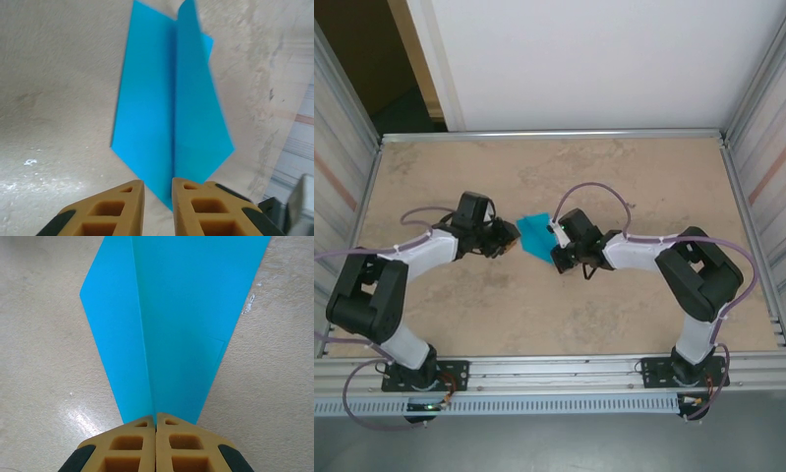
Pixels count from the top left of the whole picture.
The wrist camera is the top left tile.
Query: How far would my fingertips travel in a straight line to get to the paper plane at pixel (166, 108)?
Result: Something like 3.4 inches.
